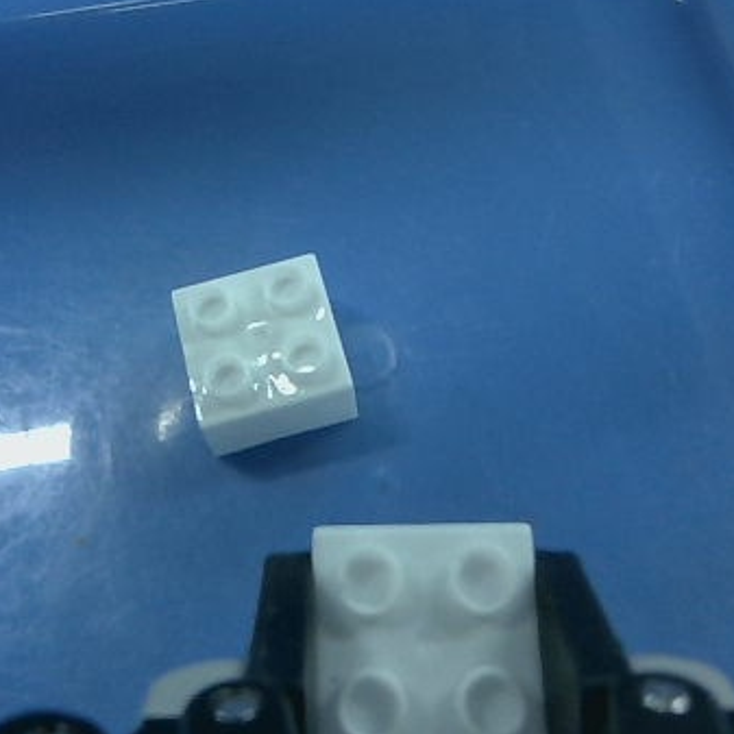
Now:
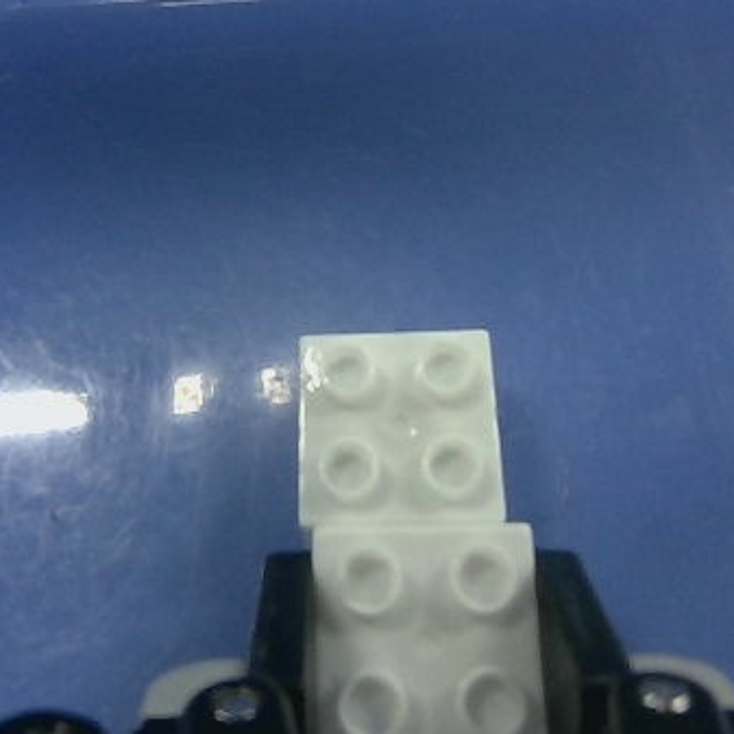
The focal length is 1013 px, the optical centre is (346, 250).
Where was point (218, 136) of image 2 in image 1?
[116, 118]
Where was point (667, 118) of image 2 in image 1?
[476, 74]
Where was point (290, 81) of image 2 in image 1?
[172, 70]
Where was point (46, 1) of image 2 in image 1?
out of view
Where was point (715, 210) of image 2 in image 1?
[514, 142]
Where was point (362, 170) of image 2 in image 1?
[233, 136]
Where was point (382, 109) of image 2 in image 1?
[247, 86]
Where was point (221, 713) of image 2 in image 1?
on the gripper
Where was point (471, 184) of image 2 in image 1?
[320, 138]
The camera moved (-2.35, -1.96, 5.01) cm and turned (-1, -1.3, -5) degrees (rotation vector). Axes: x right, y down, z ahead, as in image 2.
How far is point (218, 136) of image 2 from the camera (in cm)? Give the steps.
Match in image 1: (116, 118)
Lens distortion: small
Corrected for the turn = (116, 118) rotated by (1, 1.3, 5) degrees = (153, 82)
Disparity in x = 153 − 218 = -65 px
Pixels from centre = 153 − 346 = -193 px
Depth = (focal length × move right − pixels from centre × move ahead) / disparity = (1013 × (-2.35) − (-193) × 5.01) / (-65) = (-2380.55 − (-966.93)) / (-65) = -1413.62 / (-65) = 21.7 cm
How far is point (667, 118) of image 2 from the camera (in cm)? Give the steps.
Match in image 1: (476, 74)
Lens distortion: small
Corrected for the turn = (476, 74) rotated by (1, 1.3, 5) degrees = (516, 68)
Disparity in x = 516 − 667 = -151 px
Pixels from centre = 516 − 346 = 170 px
Depth = (focal length × move right − pixels from centre × move ahead) / disparity = (1013 × (-2.35) − 170 × 5.01) / (-151) = (-2380.55 − 851.7) / (-151) = -3232.25 / (-151) = 21.4 cm
